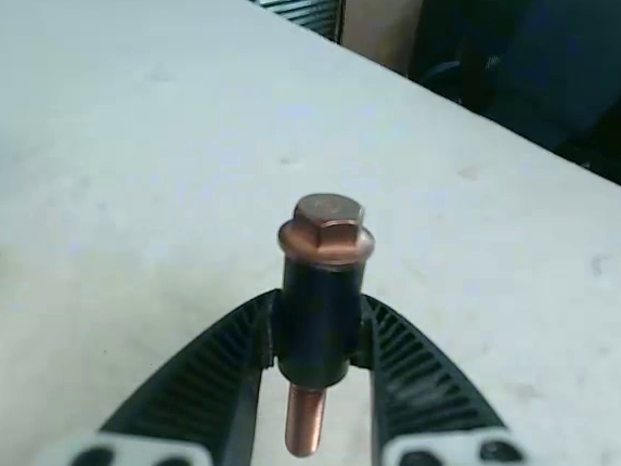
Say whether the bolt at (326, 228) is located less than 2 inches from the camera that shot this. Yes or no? no
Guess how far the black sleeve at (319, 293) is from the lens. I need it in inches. roughly 3.9 inches
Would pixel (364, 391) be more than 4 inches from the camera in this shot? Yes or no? yes
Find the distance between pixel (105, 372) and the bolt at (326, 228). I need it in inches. roughly 6.6 inches
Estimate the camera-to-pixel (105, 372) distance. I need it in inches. roughly 8.6 inches
